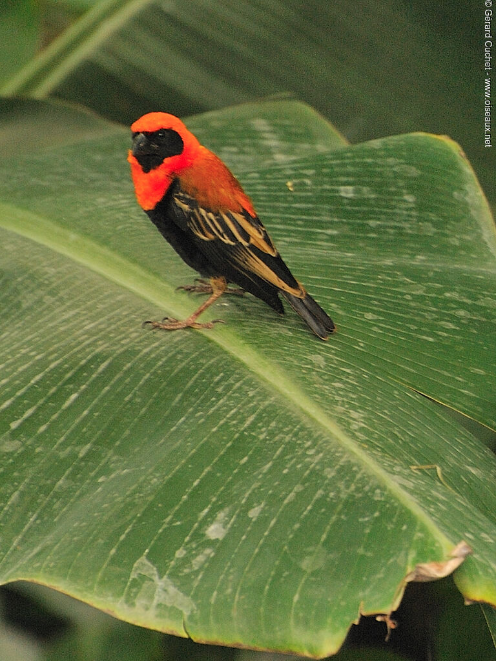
Tell me the distance between the camera and the red and black bird at pixel x=211, y=221. Tell me briefly. Answer: Depth: 38.9 centimetres.
Say the depth of point x=185, y=519. Tell me briefly. Answer: Depth: 32.2 centimetres.
distance from the red and black bird at pixel x=211, y=221 to point x=274, y=536? Tell me briefly. Answer: 13.1 centimetres
How far is point x=101, y=165 from point x=64, y=488? Tell me briefly. Answer: ~19.8 centimetres
Estimate how far from the lens point x=101, y=165 is. Tell me briefly. Answer: Around 48.5 centimetres.
I'd like the distance from the camera to point x=64, y=488. Tell me briefly. Answer: That's 33.7 centimetres.
I'd like the distance from the camera to point x=274, y=536. Tell me briefly. Answer: Maybe 31.4 centimetres.
